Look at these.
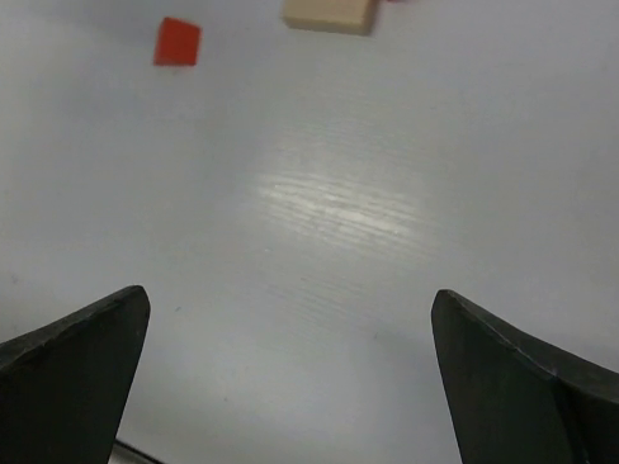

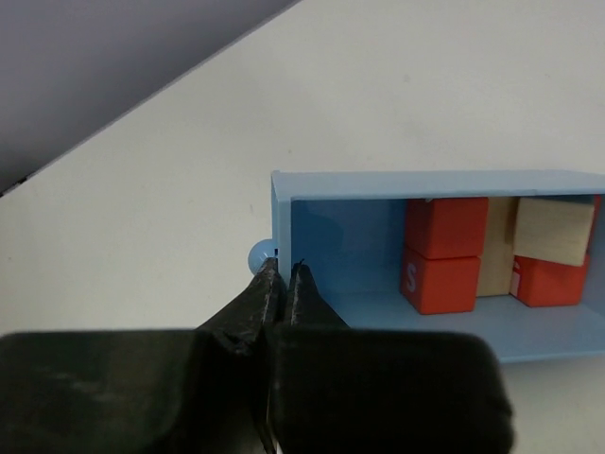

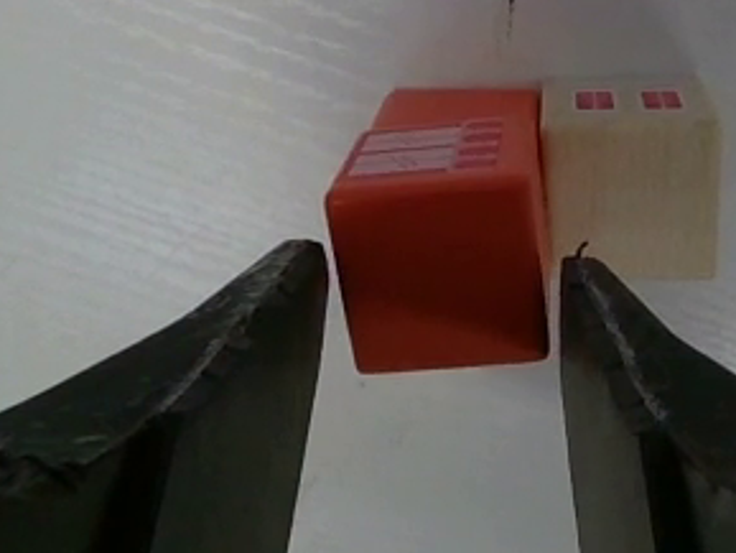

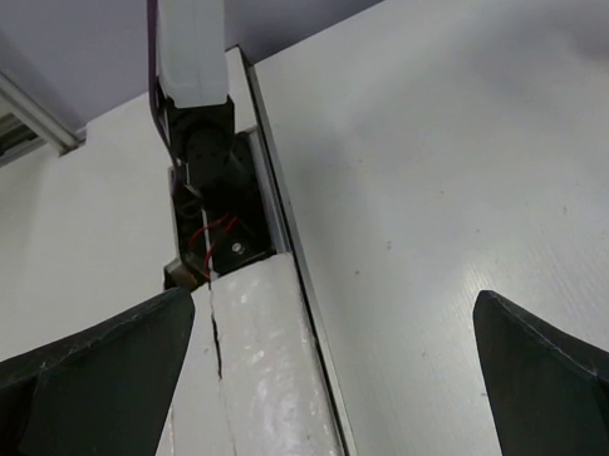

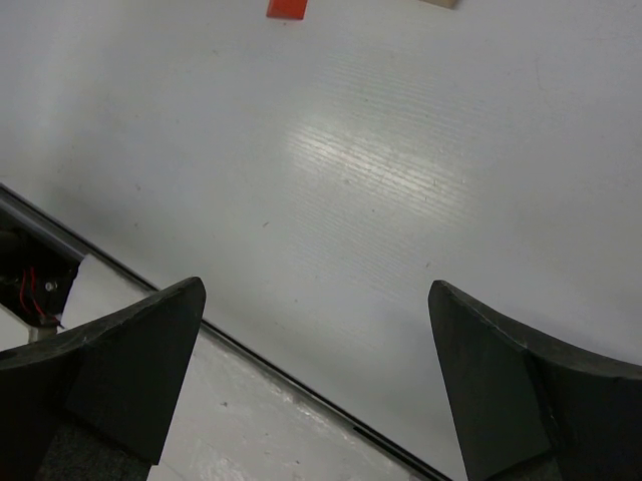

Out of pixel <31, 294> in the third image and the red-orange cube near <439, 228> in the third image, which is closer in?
The red-orange cube near <439, 228> in the third image.
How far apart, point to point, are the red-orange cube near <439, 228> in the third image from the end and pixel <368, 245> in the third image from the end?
0.010 m.
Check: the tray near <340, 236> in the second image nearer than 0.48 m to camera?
Yes.
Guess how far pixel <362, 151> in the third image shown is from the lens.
0.154 m.
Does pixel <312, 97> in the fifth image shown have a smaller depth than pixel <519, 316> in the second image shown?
No.
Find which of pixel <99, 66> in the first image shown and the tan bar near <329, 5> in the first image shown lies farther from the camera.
Pixel <99, 66> in the first image shown.
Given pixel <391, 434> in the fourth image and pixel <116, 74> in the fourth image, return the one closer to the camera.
Pixel <391, 434> in the fourth image.
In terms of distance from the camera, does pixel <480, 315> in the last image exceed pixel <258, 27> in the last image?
No.
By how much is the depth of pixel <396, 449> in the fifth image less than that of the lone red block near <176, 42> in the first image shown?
0.068 m.
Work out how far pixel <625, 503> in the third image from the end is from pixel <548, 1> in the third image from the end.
0.122 m.
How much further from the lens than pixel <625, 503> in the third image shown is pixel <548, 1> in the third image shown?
0.098 m.
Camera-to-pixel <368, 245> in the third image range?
0.143 m.
